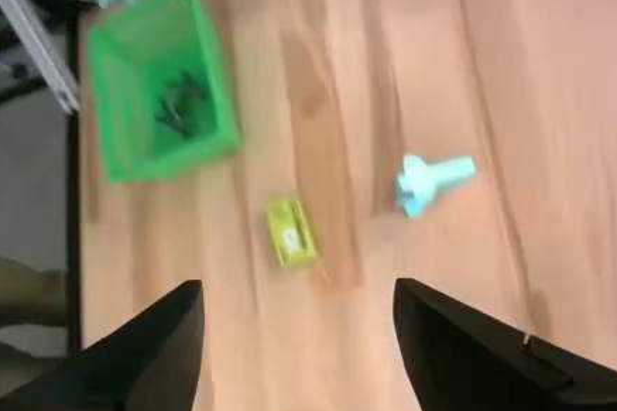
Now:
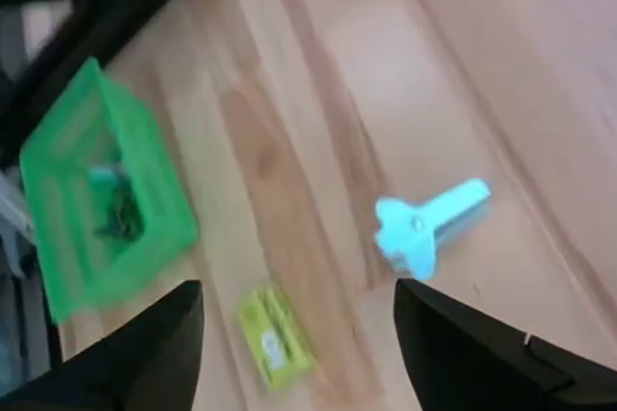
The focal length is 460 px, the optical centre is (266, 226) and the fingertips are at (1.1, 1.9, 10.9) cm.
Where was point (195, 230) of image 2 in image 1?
[239, 142]
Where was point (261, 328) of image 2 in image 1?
[286, 225]
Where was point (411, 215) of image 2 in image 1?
[428, 170]
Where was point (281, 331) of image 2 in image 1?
[300, 229]
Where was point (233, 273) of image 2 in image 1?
[266, 179]
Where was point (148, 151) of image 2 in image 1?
[216, 64]
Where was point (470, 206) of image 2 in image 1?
[461, 176]
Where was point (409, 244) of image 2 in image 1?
[422, 189]
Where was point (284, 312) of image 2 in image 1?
[304, 217]
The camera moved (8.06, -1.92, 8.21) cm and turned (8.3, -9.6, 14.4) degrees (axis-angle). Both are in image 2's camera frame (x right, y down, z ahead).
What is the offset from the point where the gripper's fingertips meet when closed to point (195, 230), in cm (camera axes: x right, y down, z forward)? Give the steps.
Match in image 1: (239, 142)
Lens distortion: small
Without the rotation = (239, 142) rotated by (-8.3, 9.6, -14.4) degrees = (304, 209)
Parallax in x = 304 − 195 = 109 px
Pixels from centre = 304 − 266 = 38 px
Depth = (focal length × move right − pixels from centre × move ahead) ÷ parallax = (460 × 8.06 − 38 × 8.21) ÷ 109 = (3707.6 − 311.98) ÷ 109 = 3395.62 ÷ 109 = 31.2 cm
Right of the camera = (x − centre x) × depth ÷ focal length = (195 − 266) × 31.2 ÷ 460 = -4.8 cm
Down from the camera = (y − centre y) × depth ÷ focal length = (230 − 226) × 31.2 ÷ 460 = 0.3 cm
Offset = (right, down, depth) − fingertips = (-4.8, 0.3, 31.2) − (1.1, 1.9, 10.9) = (-5.9, -1.6, 20.3) cm
Would the fingertips close on that exact spot? no
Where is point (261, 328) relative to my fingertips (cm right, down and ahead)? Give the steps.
Match in image 1: (286, 225)
Lens distortion: small
Without the rotation = (286, 225) rotated by (-8.3, 9.6, -14.4) degrees = (372, 277)
Parallax in x = 372 − 261 = 111 px
Pixels from centre = 372 − 266 = 106 px
Depth = (focal length × move right − pixels from centre × move ahead) ÷ parallax = (460 × 8.06 − 106 × 8.21) ÷ 111 = (3707.6 − 870.26) ÷ 111 = 2837.34 ÷ 111 = 25.6 cm
Right of the camera = (x − centre x) × depth ÷ focal length = (261 − 266) × 25.6 ÷ 460 = -0.3 cm
Down from the camera = (y − centre y) × depth ÷ focal length = (328 − 226) × 25.6 ÷ 460 = 5.7 cm
Offset = (right, down, depth) − fingertips = (-0.3, 5.7, 25.6) − (1.1, 1.9, 10.9) = (-1.4, 3.8, 14.7) cm
Would the fingertips close on that exact spot? no
